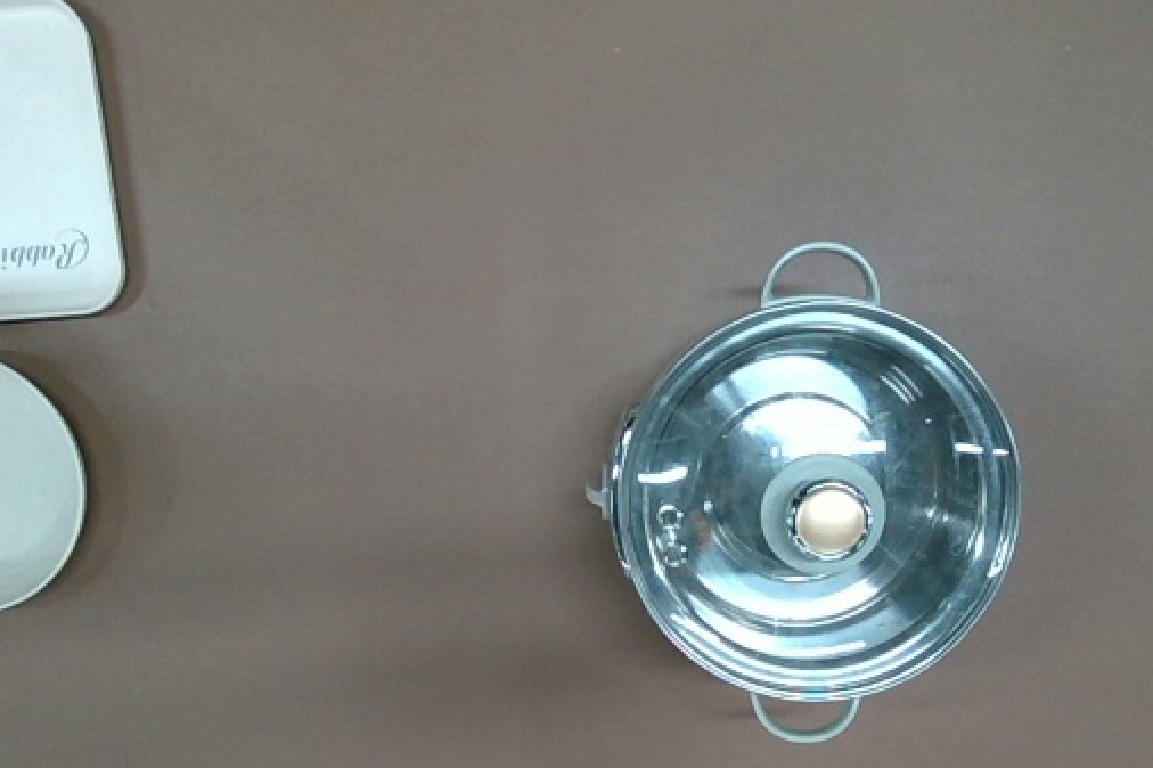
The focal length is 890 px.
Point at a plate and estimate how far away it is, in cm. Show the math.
Location: (12, 470)
Endpoints: (12, 370), (12, 605)
Span in pixels = 605 - 370 = 235 px
Physical span ≈ 17.8 cm
Depth = focal length × physical span / span in pixels = 890 × 17.8 / 235 = 67.4 cm
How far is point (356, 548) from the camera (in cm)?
67.2
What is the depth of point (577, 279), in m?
0.638
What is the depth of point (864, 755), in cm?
68.3
